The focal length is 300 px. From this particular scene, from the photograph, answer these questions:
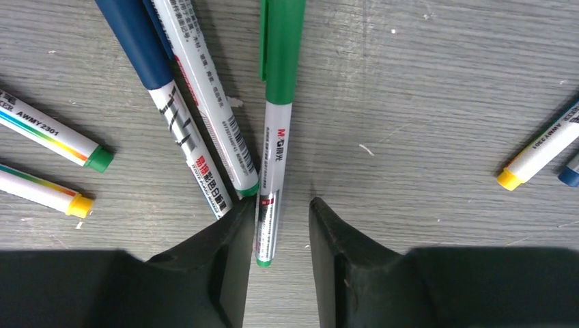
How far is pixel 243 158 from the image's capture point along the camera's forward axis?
0.12m

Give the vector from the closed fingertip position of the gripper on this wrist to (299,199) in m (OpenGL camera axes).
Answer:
(0.010, 0.002, -0.002)

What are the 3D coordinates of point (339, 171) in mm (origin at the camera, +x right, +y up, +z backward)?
(26, -2, -143)

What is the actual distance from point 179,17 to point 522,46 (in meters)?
0.13

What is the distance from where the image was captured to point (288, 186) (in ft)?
0.48

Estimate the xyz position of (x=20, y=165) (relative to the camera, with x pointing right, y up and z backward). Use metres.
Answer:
(-0.117, 0.001, -0.129)

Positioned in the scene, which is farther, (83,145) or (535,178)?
(535,178)

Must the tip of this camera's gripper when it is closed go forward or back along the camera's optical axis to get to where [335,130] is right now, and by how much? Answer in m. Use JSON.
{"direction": "back", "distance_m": 0.020}

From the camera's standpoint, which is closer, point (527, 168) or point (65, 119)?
point (65, 119)

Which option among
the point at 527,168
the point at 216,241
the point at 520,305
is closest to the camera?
the point at 520,305

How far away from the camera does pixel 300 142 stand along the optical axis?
0.13 metres

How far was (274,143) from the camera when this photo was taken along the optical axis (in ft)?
0.39

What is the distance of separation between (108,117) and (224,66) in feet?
0.17

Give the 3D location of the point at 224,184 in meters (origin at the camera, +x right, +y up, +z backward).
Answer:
(-0.029, -0.008, -0.142)

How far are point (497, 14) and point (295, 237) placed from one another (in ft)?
0.44

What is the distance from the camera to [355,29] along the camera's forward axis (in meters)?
0.10

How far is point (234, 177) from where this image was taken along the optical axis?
0.13 metres

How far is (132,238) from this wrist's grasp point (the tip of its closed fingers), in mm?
84

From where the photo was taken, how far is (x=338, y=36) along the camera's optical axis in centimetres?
10.6

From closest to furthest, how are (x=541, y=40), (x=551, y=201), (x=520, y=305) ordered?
(x=520, y=305) < (x=541, y=40) < (x=551, y=201)

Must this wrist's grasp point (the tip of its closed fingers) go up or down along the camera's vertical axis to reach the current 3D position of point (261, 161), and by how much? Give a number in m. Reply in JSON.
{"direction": "up", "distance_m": 0.021}

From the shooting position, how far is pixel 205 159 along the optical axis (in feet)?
0.41

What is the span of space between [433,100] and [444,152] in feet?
0.10

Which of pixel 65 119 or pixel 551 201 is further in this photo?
pixel 551 201

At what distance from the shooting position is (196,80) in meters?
0.10

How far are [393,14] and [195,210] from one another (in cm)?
12.3

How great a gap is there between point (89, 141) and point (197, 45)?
2.48 inches
